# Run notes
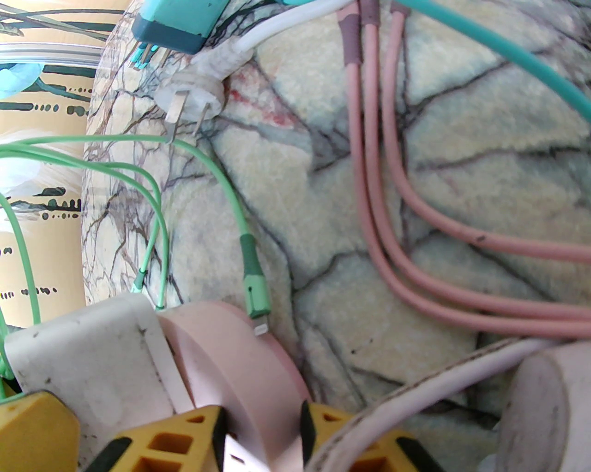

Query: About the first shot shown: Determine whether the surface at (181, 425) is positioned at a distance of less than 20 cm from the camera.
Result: yes
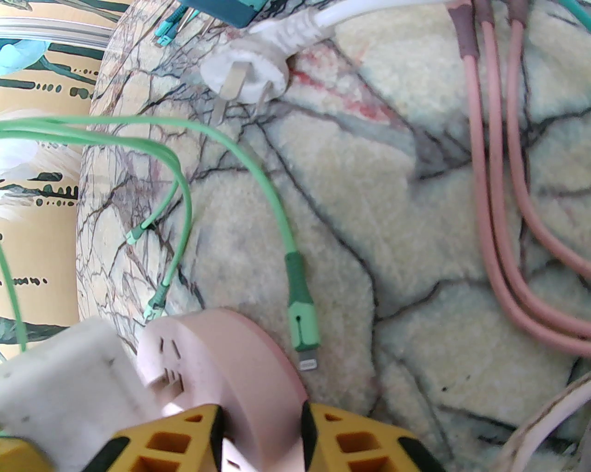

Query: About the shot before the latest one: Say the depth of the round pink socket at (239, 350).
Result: 9.7 cm
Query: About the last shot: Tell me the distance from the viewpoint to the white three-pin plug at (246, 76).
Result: 9.3 cm
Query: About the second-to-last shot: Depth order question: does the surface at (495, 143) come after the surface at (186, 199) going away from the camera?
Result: no
